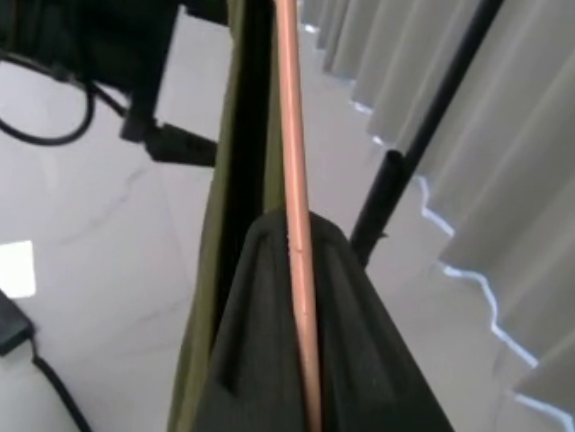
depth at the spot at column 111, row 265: 1.43 m
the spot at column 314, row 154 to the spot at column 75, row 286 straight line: 0.86 m
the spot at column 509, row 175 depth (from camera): 1.39 m
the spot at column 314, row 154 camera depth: 1.82 m
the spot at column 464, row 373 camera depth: 1.41 m
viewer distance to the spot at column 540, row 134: 1.30 m
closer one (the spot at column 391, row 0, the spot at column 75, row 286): The spot at column 75, row 286
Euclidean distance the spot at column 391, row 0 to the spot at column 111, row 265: 1.18 m
